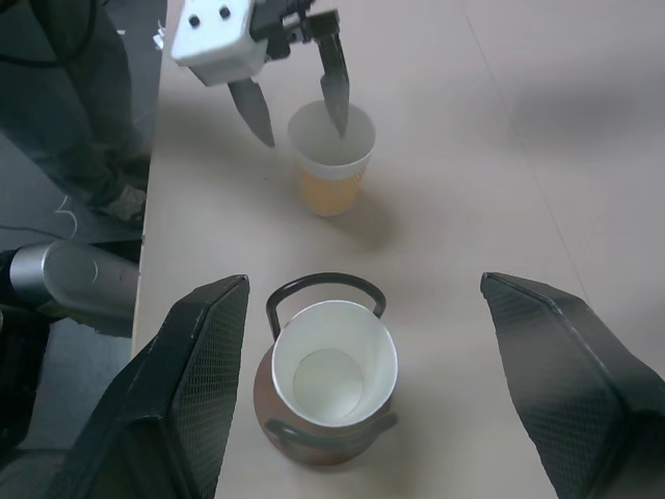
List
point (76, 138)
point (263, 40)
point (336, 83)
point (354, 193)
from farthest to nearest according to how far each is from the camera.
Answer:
1. point (76, 138)
2. point (354, 193)
3. point (336, 83)
4. point (263, 40)

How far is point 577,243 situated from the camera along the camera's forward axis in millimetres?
378

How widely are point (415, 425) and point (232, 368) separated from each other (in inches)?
9.90

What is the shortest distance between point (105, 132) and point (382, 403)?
92.4 cm

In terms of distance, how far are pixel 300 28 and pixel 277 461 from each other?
0.931 ft

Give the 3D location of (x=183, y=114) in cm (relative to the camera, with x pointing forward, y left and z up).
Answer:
(43.1, 15.2, 14.2)

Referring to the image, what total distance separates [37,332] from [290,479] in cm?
31.4

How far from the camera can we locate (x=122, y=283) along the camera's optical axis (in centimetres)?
49.5

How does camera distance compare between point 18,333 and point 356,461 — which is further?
point 18,333

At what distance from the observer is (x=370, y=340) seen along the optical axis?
27.5cm

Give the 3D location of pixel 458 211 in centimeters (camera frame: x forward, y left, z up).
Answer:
(38.9, -12.5, 3.6)

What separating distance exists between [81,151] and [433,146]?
787 millimetres

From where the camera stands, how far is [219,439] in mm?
77

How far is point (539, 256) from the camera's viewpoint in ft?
1.22

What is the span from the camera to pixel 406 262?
36.2cm

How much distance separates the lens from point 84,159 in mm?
894

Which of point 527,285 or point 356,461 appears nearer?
point 527,285

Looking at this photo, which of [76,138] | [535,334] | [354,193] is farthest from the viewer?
[76,138]

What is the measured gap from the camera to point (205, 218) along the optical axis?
0.38 metres

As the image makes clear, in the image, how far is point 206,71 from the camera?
0.22 m

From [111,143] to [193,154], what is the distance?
0.66m

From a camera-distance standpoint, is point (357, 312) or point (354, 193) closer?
point (357, 312)

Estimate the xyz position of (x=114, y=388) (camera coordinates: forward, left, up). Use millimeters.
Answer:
(62, 32, -21)
